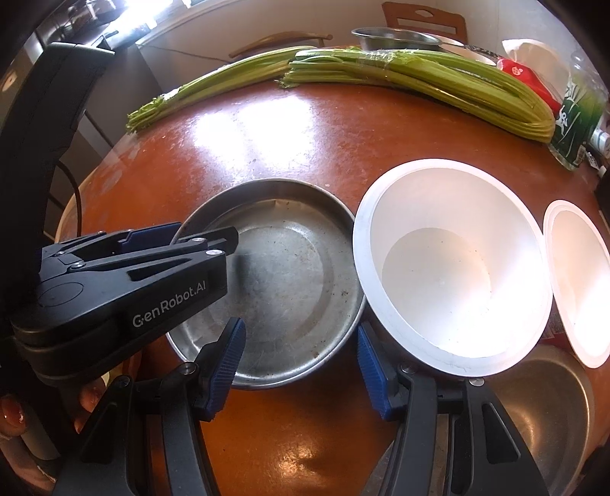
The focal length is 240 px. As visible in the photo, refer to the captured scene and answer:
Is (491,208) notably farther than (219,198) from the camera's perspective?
No

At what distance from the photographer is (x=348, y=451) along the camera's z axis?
9.8 centimetres

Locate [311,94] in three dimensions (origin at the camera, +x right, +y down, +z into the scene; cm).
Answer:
(1.5, -22.6, 26.1)

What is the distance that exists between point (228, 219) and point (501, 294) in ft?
0.631

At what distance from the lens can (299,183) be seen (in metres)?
0.155

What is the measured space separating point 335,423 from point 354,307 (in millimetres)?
68

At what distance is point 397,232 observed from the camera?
5.13 inches

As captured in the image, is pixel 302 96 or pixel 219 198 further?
pixel 302 96

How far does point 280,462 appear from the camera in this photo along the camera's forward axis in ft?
0.330

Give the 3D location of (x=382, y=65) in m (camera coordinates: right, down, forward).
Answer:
(0.104, -0.247, 0.208)

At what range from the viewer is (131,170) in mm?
282

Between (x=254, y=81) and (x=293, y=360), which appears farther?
(x=254, y=81)

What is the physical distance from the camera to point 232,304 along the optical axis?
0.146 metres

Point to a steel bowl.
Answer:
(545, 405)

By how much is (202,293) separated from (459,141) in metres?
0.261

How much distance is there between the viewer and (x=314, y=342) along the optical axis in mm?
125

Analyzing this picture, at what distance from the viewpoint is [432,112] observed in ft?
0.676

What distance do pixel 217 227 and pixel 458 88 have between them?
30.3 centimetres
